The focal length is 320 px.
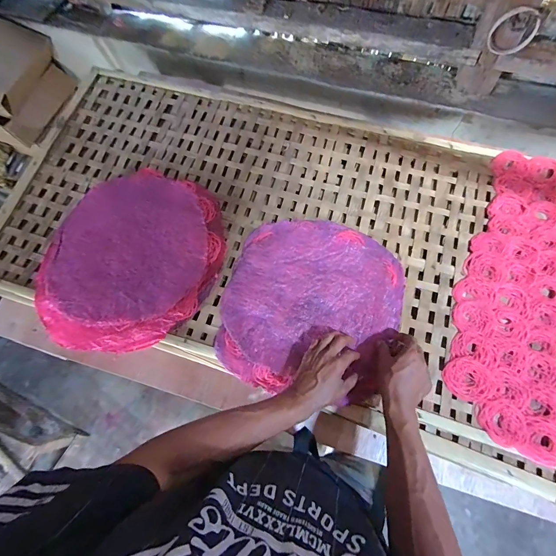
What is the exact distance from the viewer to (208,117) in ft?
2.60

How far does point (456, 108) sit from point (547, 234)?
36.5cm

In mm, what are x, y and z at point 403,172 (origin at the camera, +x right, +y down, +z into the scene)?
(287, -243, 705)

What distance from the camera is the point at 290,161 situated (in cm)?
74.4

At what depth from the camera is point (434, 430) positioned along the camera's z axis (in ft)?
1.82

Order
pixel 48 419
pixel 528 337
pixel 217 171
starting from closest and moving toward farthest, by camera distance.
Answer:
pixel 528 337
pixel 217 171
pixel 48 419

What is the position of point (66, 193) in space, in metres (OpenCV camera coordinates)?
(-0.479, -0.197, 0.764)

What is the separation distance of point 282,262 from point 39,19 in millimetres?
982

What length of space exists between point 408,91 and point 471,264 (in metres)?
0.47

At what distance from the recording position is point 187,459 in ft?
1.31

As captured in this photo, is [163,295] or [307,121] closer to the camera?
[163,295]

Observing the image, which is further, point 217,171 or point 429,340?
point 217,171

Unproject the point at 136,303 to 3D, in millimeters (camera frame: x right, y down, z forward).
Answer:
(-267, 46, 636)

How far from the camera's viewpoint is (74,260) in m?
0.69

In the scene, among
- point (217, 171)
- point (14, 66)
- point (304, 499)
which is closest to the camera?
point (304, 499)

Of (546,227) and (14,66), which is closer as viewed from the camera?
(546,227)

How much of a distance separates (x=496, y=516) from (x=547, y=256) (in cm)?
95.9

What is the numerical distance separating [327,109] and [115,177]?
562 millimetres

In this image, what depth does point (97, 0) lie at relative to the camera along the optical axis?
0.82 meters

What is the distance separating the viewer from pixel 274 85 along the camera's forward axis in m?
0.85

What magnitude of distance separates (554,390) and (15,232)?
3.635 ft

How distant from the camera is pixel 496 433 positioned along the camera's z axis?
1.717 ft

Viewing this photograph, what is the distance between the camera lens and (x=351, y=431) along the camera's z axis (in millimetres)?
590
